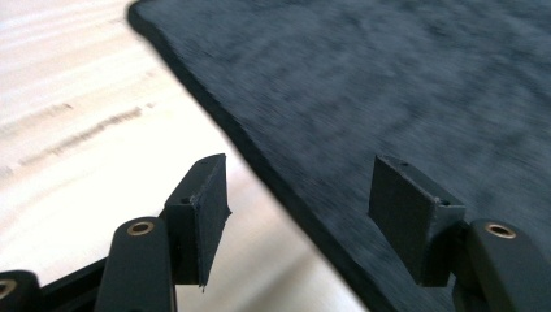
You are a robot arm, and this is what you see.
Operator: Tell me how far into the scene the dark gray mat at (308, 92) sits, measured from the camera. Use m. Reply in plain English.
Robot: The distance between the camera and the dark gray mat at (308, 92) comes out to 0.186m.
